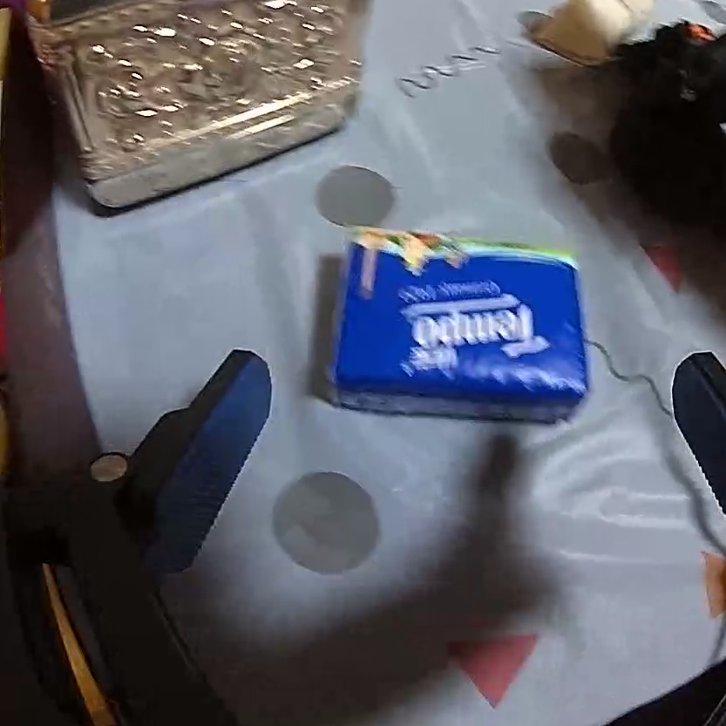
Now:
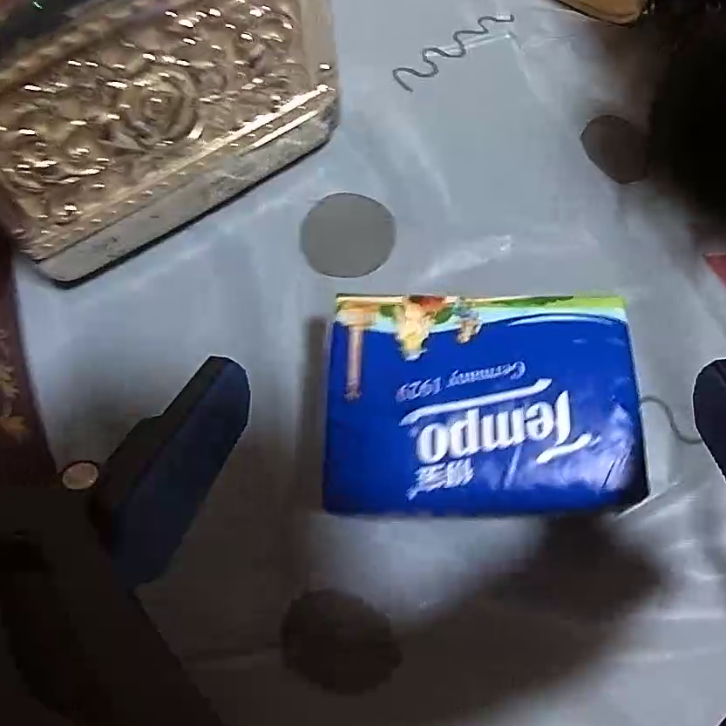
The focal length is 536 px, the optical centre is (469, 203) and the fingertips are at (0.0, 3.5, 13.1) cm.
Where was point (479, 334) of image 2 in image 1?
[465, 263]
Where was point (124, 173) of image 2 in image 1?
[189, 117]
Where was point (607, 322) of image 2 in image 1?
[562, 266]
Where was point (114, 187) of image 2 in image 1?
[178, 128]
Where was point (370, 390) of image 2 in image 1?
[379, 291]
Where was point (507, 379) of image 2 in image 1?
[485, 292]
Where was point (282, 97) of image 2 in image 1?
[320, 80]
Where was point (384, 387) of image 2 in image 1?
[390, 288]
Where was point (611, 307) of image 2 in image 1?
[565, 257]
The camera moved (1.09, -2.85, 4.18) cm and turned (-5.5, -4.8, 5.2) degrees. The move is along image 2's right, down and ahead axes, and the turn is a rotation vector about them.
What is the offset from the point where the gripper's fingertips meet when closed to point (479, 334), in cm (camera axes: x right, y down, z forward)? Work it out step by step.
In image 1: (465, 263)
Lens distortion: small
Corrected for the turn = (465, 263) rotated by (5.5, 4.8, -5.2) degrees = (513, 210)
Shift in y = 210 - 334 = -124 px
Pixels from centre = 210 - 203 = 7 px
Depth = (focal length * move down - pixels from centre * move ahead) / shift = (536 * (-2.85) - 7 * 4.18) / (-124) = (-1527.6 - 29.26) / (-124) = -1556.86 / (-124) = 12.6 cm
Right of the camera = (x - centre x) * depth / focal length = (479 - 469) * 12.6 / 536 = 0.2 cm
Down from the camera = (y - centre y) * depth / focal length = (334 - 203) * 12.6 / 536 = 3.1 cm
Offset = (right, down, depth) - fingertips = (0.2, 3.1, 12.6) - (0.0, 3.5, 13.1) = (0.2, -0.4, -0.5) cm
Is that point where the fingertips would close? yes
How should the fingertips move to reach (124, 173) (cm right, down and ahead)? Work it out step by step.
In image 1: (189, 117)
Lens distortion: too large to triangulate
Depth by eye: about 12.5 cm
Right of the camera: about -9.5 cm
Down from the camera: about -0.8 cm
Offset = (right, down, depth) - fingertips = (-9.5, -0.8, 12.5) - (0.0, 3.5, 13.1) = (-9.5, -4.3, -0.6) cm
Is that point where the fingertips would close? no
